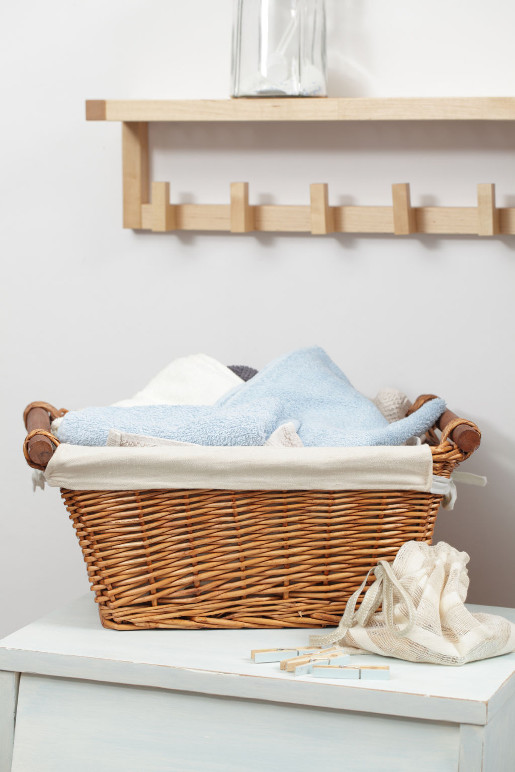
Does the basket handle wooden dowel near x=455, y=432 stretch wider than 4.8 centimetres? Reply YES or NO.
Answer: NO.
Judging by the image, how wide do you think the wooden clothespin near x=283, y=653 is? [cm]
Answer: 0.9 centimetres.
What would the cream fabric basket liner near x=245, y=469 measure tip to tip? [cm]
Answer: 35.7 centimetres.
Need depth of the light blue towel near x=265, y=411 from the camera. [cm]
Answer: 120.2 centimetres.
What is the distance between the camera and the wooden clothespin near x=283, y=653? [cm]
Answer: 110.5 centimetres.
